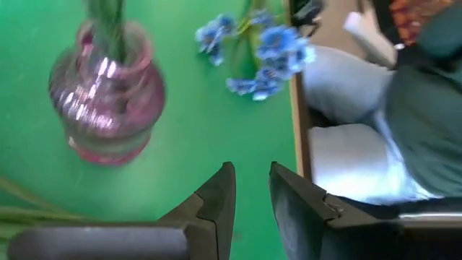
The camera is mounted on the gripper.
1. Find: distance between gripper tips and the pink vase at (107, 94). Measure in m. Round it. Number only.
0.08
